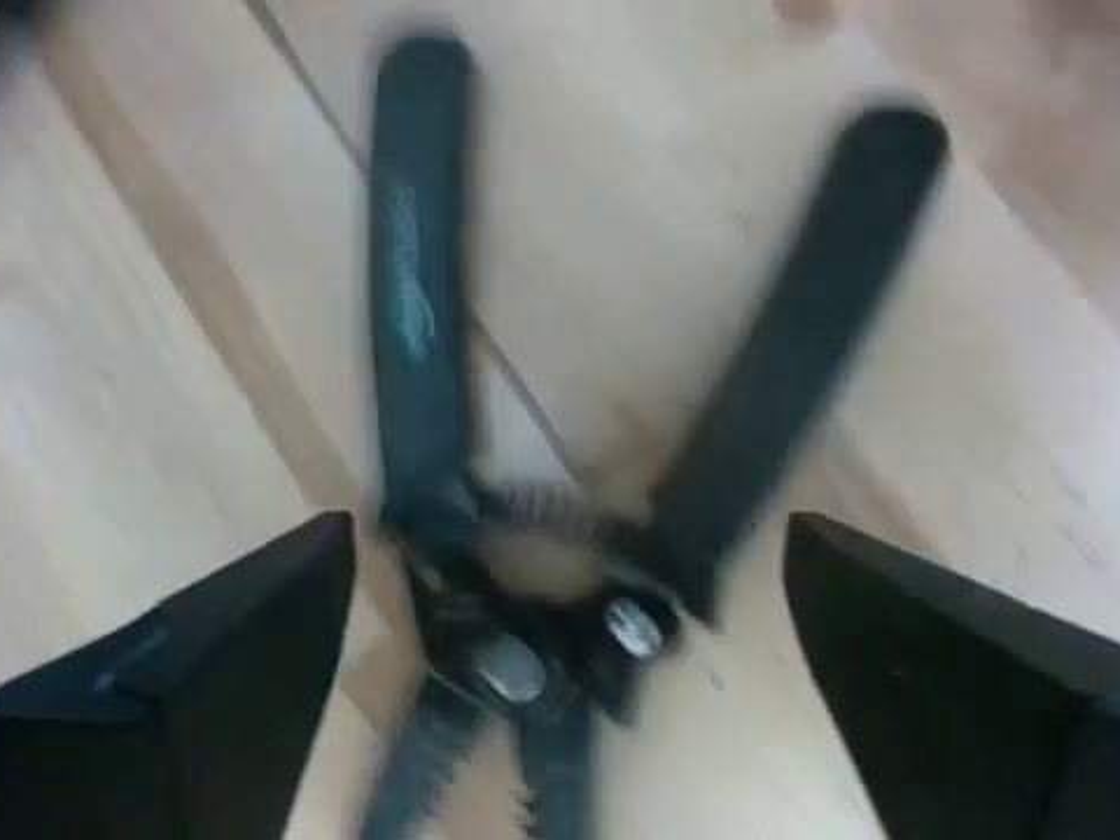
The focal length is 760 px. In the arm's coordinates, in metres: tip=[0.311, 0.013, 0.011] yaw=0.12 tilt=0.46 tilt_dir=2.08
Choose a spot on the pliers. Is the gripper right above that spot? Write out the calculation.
Pliers: at (551, 505)
Spot straight below the gripper: (610, 527)
Error right in the image ≈ -0.011 m
Error up in the image ≈ 0.004 m
Image right, in the arm's axes = (cos(yaw), sin(yaw)) = (cos(0.12), sin(0.12)) = (0.993, 0.120)
Image up, in the arm's axes = (-sin(yaw), cos(yaw)) = (-0.120, 0.993)
Move = error right × image right + error up × image up = -0.011 × (0.993, 0.120) + 0.004 × (-0.120, 0.993) = (-0.011, 0.003) m
Goal = tip + move = (0.311, 0.013) + (-0.011, 0.003) = (0.300, 0.016) m
Distance to move = √((-0.011)² + 0.003²) = 0.011 m
Lined up (within 0.02 m)? 0.011 < 0.02, so yes
